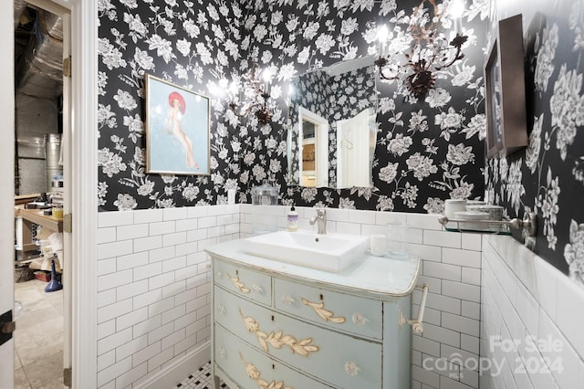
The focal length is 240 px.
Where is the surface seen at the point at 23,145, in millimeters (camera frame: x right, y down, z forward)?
(-4650, -845, 4082)

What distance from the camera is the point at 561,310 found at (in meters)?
0.40

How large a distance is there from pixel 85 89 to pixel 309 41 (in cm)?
152

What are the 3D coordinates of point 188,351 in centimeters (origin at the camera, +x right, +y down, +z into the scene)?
(-81, 122, 183)

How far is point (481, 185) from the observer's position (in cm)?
128

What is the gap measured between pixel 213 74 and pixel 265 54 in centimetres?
49

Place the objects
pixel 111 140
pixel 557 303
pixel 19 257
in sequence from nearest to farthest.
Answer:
pixel 557 303, pixel 111 140, pixel 19 257

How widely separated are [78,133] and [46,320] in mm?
2538

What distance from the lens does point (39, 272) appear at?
3.58 m

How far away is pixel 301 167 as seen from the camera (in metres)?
1.89

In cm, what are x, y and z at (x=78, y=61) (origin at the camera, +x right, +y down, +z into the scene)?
(-117, -73, 130)

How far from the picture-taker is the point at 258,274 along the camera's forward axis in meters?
1.24

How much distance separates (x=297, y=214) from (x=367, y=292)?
100 centimetres

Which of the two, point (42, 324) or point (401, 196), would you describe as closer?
point (401, 196)

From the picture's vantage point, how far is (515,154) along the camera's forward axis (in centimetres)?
73

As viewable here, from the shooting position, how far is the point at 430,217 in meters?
1.39

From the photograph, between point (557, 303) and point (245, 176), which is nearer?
point (557, 303)

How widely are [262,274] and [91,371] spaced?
3.78ft

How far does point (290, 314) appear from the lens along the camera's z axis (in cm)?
113

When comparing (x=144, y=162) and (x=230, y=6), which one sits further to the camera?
(x=230, y=6)

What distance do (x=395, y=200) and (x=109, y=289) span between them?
1835 mm

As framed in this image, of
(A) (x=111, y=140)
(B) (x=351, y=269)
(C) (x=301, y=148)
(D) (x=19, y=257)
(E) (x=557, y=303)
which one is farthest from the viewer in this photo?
(D) (x=19, y=257)

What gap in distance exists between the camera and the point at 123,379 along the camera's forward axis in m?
1.47
